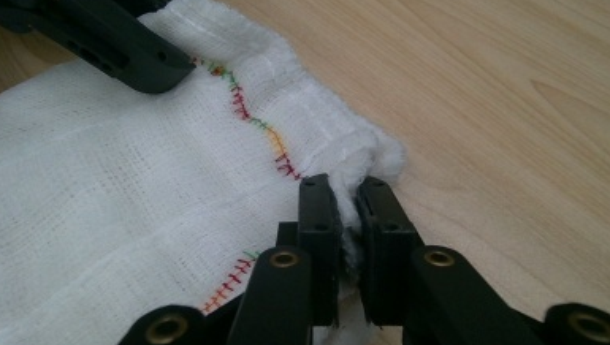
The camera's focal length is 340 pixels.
The depth at pixel 466,29 is fifteen centimetres.
The vector from pixel 479,174 to pixel 404,320 has a length of seven centimetres.
From where the picture was taken, pixel 514,287 is about eleven centimetres away.
From where the picture was taken, pixel 45,252 is about nine centimetres away.
Behind pixel 404,320, at a greater camera distance, sits pixel 411,204, by four centimetres.
The estimated depth of pixel 178,233 from the camera is nine centimetres.
Along the camera's viewing axis, pixel 479,174 is twelve centimetres out.
